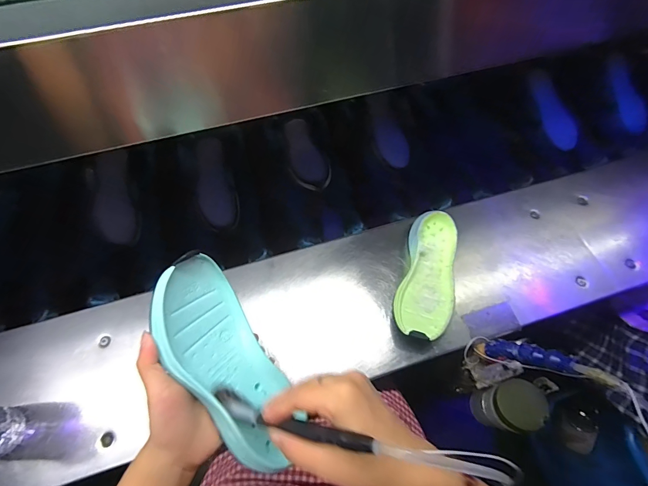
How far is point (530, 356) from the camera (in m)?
0.451
